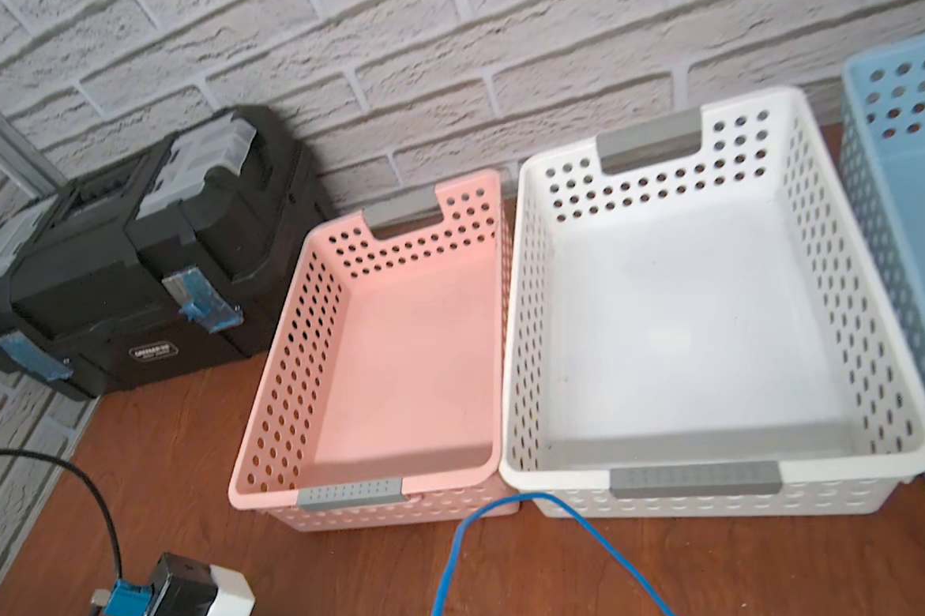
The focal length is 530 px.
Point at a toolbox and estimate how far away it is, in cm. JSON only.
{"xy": [126, 285], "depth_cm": 51.5}
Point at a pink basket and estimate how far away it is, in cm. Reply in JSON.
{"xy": [374, 433], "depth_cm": 47.1}
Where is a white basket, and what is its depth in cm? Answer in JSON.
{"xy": [711, 384], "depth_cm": 38.0}
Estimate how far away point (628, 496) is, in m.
0.290
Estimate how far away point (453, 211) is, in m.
0.512
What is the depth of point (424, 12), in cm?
49.0
